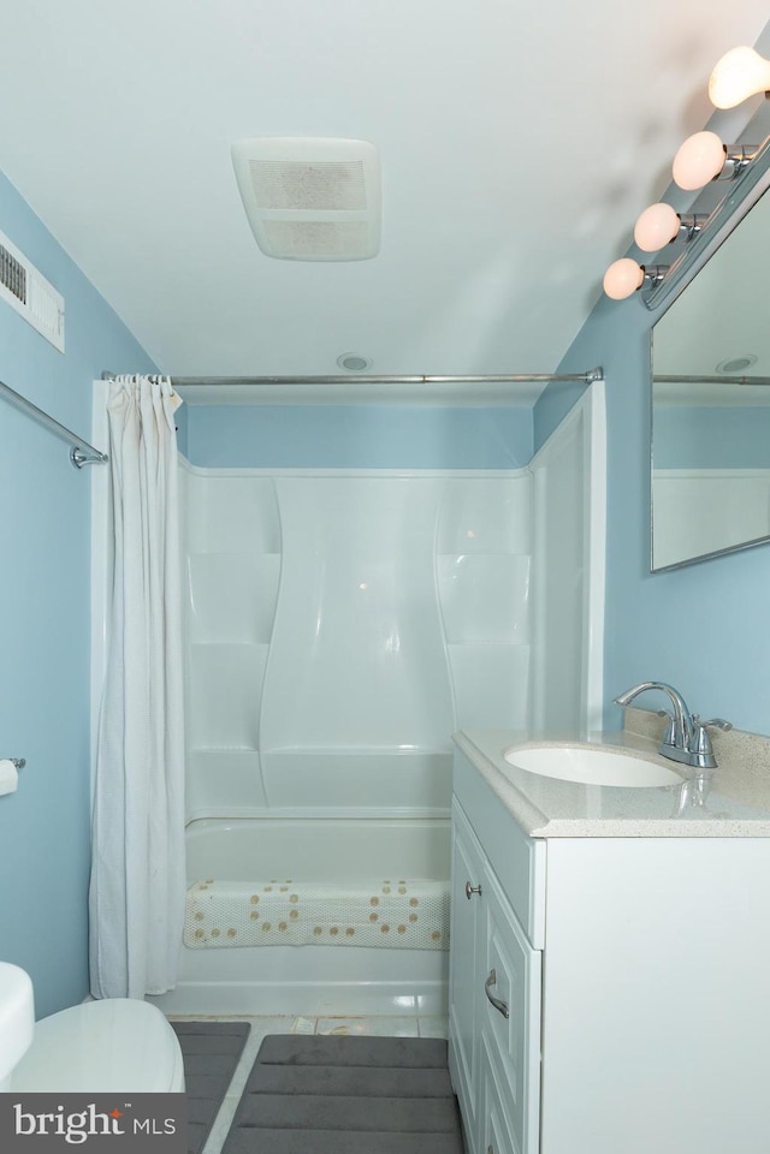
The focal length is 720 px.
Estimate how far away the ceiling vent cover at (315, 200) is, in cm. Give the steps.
Edge pixels: (241, 200), (381, 200)
Real size ~ 32.5 cm
Size in the image = 381 - 241 = 140 px
Depth = focal length * real size / size in the image = 720 * 32.5 / 140 = 167.1 cm
